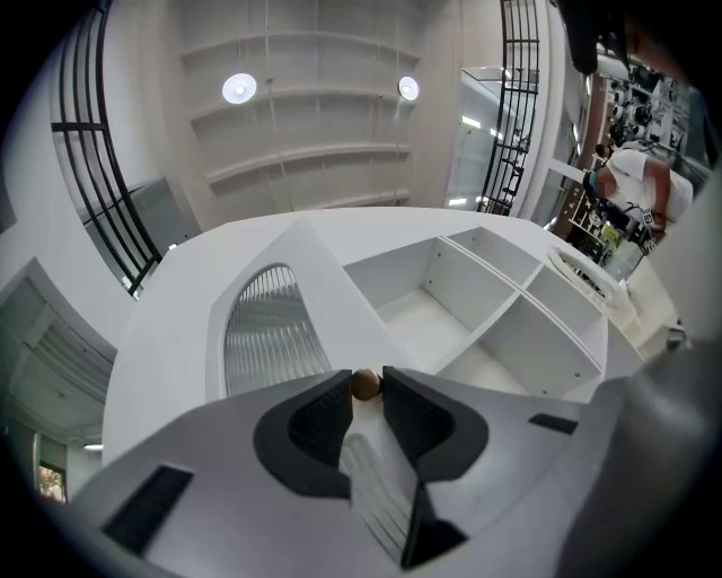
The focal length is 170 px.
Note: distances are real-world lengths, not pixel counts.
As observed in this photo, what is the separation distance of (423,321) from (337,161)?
450.1 centimetres

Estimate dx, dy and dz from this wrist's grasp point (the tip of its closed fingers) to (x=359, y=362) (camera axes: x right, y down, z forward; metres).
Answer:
(-0.013, 0.009, 0.023)

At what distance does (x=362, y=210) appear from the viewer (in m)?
1.450

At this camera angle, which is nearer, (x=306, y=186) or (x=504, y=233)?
(x=504, y=233)

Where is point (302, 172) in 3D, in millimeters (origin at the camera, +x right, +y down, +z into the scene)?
(-1478, -2698, 3451)

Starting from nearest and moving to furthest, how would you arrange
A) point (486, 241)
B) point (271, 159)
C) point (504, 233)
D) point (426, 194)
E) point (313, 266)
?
point (313, 266) < point (486, 241) < point (504, 233) < point (271, 159) < point (426, 194)

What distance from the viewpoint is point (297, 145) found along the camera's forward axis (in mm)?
3002

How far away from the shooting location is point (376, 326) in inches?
5.76

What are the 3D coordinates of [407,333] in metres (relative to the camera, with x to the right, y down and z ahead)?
(0.143, 0.160, 0.560)

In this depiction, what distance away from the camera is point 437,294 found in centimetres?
65.5

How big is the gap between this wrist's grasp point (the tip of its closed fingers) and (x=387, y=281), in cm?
47.0

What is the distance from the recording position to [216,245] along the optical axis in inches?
43.97

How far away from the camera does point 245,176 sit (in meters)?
2.936

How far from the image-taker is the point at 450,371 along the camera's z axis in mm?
456

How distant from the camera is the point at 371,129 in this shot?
3371mm

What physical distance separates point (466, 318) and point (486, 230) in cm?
39.7

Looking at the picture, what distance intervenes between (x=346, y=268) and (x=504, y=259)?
65.2 centimetres

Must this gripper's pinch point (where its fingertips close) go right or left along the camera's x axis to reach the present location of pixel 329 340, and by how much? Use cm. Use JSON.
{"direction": "left", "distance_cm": 4.0}

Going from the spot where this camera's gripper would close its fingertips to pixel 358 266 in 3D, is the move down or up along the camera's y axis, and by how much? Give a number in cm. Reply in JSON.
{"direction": "up", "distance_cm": 10.7}

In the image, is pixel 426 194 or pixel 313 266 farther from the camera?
pixel 426 194

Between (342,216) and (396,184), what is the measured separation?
4322mm

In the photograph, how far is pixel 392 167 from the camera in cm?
428.6

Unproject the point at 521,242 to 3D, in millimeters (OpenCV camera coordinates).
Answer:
(1269, -363, 1082)

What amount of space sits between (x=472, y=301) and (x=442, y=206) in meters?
5.146

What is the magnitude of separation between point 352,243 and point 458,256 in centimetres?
64.5

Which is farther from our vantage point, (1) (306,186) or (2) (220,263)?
(1) (306,186)

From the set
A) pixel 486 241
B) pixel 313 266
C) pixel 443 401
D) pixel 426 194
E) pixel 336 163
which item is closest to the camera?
pixel 443 401
